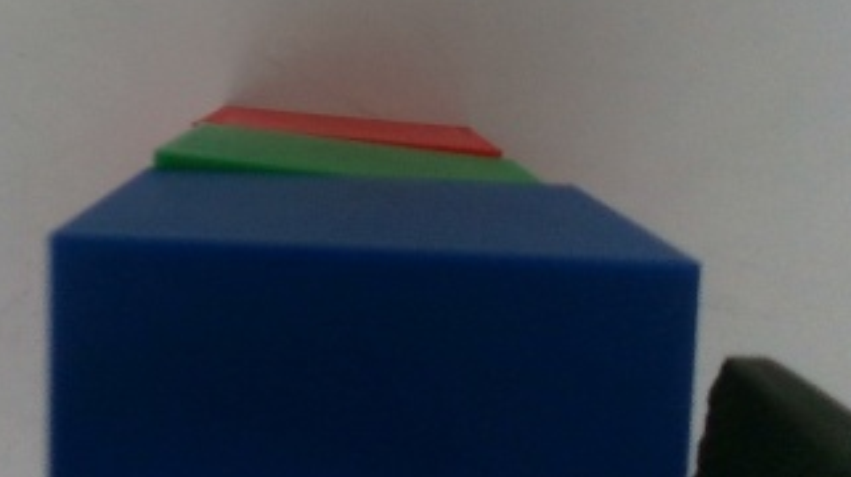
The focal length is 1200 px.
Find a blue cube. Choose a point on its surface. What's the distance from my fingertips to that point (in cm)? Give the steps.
Where the fingertips would meet: at (332, 441), depth ≈ 11.9 cm
Blue cube: at (375, 361), depth ≈ 10.4 cm
Forward = object depth - fingertip depth = 10.4 - 11.9 = -1.5 cm
Right of the fingertips ≈ 0.3 cm
Down from the fingertips ≈ -1.1 cm
Straight-line distance = sqrt(forward^2 + right^2 + down^2) = sqrt((-1.5)^2 + 0.3^2 + (-1.1)^2) = 1.9 cm
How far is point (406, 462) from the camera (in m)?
0.10
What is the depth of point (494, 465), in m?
0.10
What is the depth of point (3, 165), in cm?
22.3
